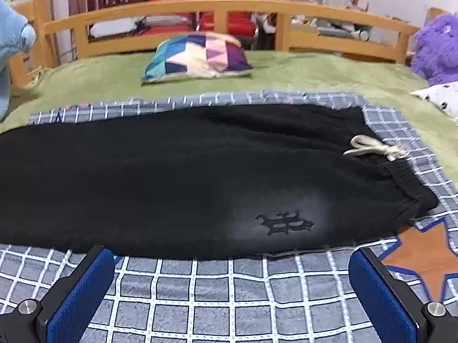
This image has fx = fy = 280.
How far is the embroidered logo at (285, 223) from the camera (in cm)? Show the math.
Actual size: about 6.6 cm
Endpoints: (262, 225), (310, 221)
Size in the image = sqrt((310 - 262)^2 + (225 - 221)^2) = 48 px
Depth = focal length * actual size / size in the image = 280 * 6.6 / 48 = 38.5 cm
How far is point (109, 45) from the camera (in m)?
1.09
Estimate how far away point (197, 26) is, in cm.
176.7
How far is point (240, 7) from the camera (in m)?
1.03
